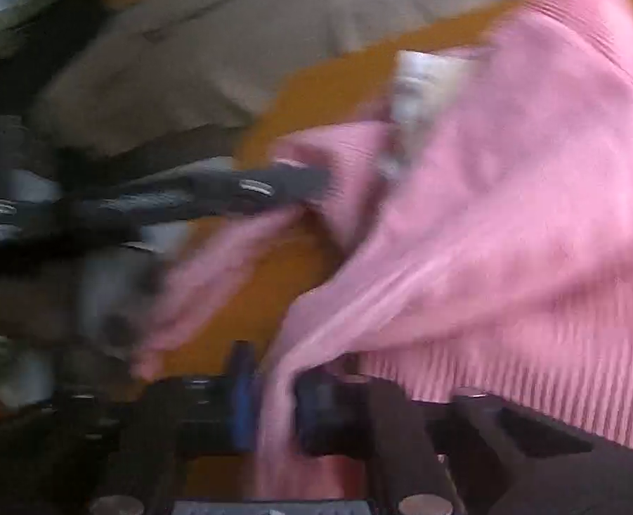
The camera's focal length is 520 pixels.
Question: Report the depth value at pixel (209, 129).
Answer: I'd say 159.7 cm.

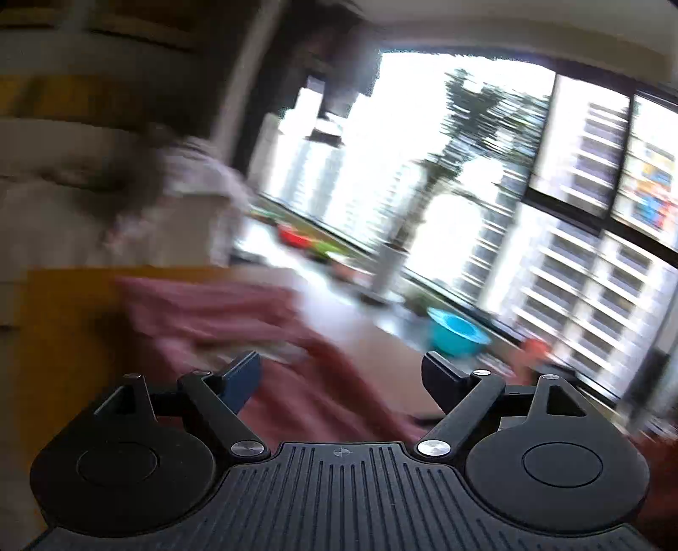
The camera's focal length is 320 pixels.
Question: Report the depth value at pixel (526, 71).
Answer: I'd say 145.1 cm.

